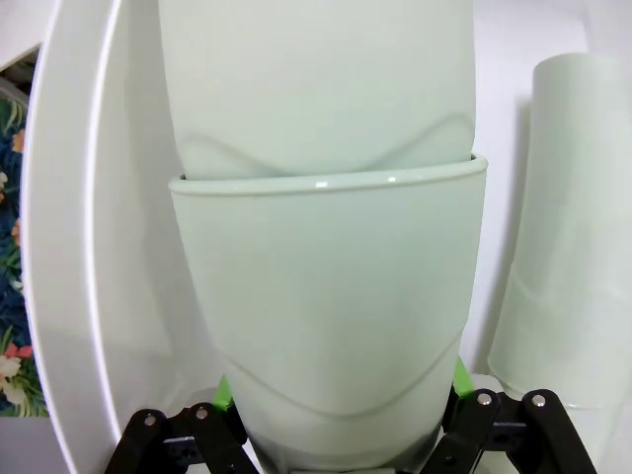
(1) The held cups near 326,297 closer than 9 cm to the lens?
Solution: Yep.
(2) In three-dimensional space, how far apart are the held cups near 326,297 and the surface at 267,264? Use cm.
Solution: That's roughly 1.2 cm.
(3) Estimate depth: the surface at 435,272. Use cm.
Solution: Its depth is about 6.8 cm.
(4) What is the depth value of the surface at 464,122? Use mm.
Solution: The surface at 464,122 sits about 64 mm away.
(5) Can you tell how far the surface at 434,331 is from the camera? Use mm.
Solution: Maybe 75 mm.
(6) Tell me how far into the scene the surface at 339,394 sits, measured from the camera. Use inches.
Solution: About 2.9 in from the camera.
